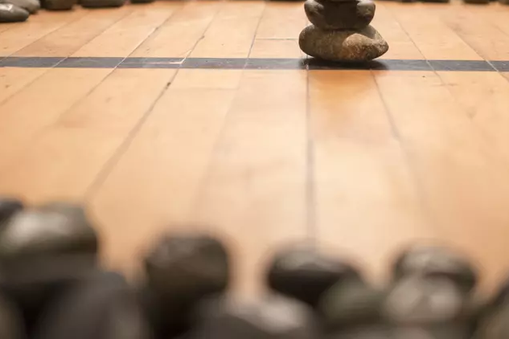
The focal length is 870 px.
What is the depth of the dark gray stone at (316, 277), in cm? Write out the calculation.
Endpoints: (285, 248), (358, 276)
Physical span ≈ 7.1 cm
Apparent span = √((358 − 285)² + (276 − 248)²) = 78 px
Depth = focal length × physical span / apparent span = 870 × 7.1 / 78 = 79.2 cm
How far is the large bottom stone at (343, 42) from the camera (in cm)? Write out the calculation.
Endpoints: (298, 43), (387, 44)
Physical span ≈ 18.5 cm
Apparent span = √((387 − 298)² + (44 − 43)²) = 89 px
Depth = focal length × physical span / apparent span = 870 × 18.5 / 89 = 180.8 cm
